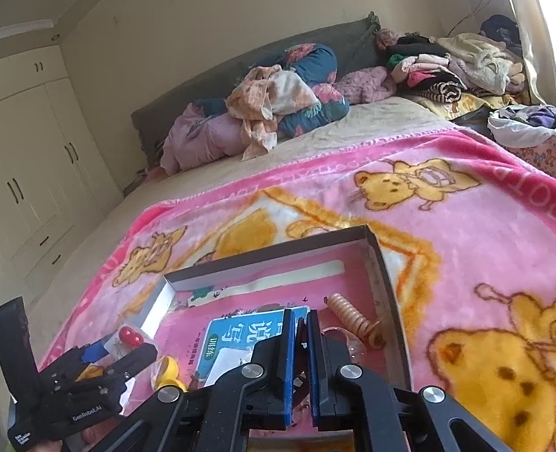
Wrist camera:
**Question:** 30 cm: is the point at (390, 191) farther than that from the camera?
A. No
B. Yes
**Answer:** B

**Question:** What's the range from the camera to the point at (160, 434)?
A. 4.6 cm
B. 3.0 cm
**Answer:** A

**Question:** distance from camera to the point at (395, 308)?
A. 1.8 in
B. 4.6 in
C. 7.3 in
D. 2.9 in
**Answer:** C

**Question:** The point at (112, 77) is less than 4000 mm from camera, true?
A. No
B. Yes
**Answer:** B

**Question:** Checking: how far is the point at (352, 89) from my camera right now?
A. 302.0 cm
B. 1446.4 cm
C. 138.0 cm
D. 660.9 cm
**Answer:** C

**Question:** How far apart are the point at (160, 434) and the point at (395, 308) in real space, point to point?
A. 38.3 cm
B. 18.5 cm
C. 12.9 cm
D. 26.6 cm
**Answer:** B

